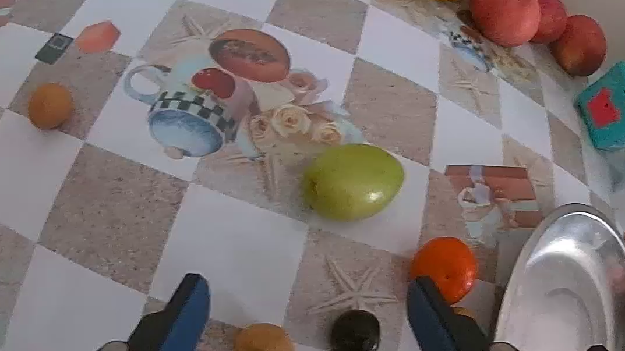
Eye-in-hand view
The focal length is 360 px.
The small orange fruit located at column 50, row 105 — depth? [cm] 15.2 cm.
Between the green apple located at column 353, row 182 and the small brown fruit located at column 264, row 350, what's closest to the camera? The small brown fruit.
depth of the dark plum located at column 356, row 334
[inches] 6.1 in.
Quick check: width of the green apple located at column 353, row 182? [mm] 53 mm.
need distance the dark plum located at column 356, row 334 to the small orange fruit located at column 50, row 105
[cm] 19.5 cm.
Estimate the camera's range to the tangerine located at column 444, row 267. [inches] 6.7 in.
